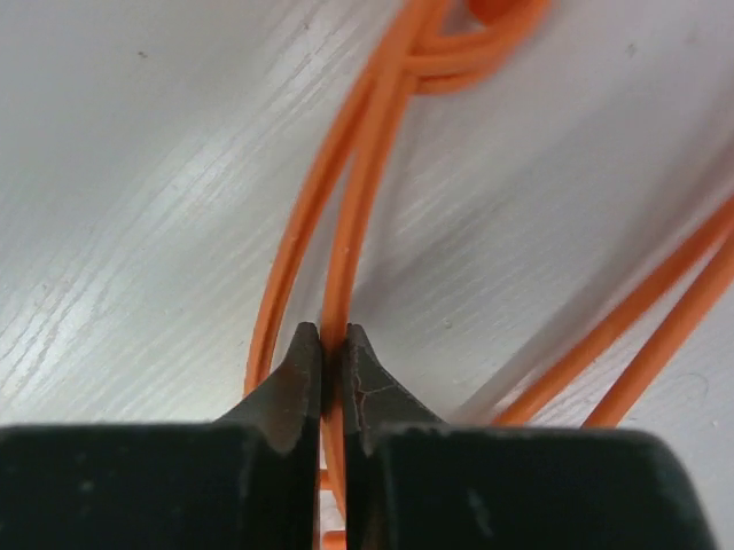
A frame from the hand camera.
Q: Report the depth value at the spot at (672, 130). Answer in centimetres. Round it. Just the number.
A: 13
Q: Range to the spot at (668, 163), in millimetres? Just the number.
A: 134
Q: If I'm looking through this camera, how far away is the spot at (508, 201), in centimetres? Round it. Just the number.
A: 14
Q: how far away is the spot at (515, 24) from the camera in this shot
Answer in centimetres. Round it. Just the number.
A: 12
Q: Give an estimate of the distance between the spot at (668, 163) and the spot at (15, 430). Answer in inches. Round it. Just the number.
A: 6
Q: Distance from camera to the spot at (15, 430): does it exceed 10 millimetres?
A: Yes.
